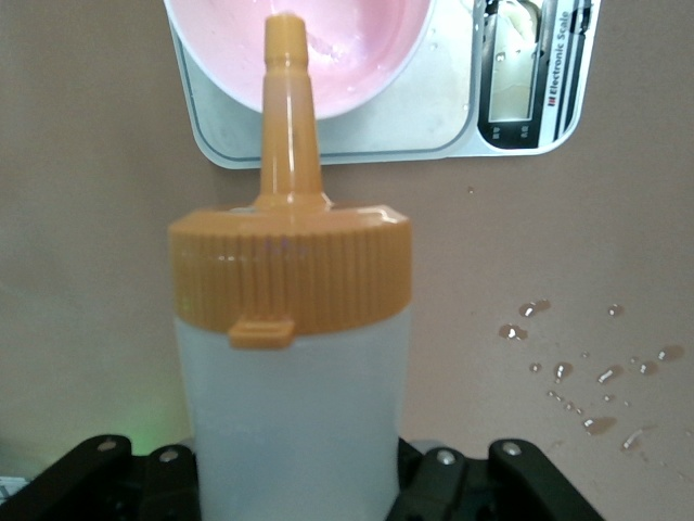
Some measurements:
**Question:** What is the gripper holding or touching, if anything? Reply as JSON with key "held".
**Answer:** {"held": "squeeze bottle"}

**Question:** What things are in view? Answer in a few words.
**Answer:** Squeeze bottle, pink bowl, electronic scale, liquid droplets, black gripper

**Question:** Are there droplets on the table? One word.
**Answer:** Yes

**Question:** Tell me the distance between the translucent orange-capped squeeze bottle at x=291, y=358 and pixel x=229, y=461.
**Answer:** Roughly 2.8 cm

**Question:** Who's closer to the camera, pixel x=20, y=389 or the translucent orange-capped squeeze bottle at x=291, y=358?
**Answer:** The translucent orange-capped squeeze bottle at x=291, y=358

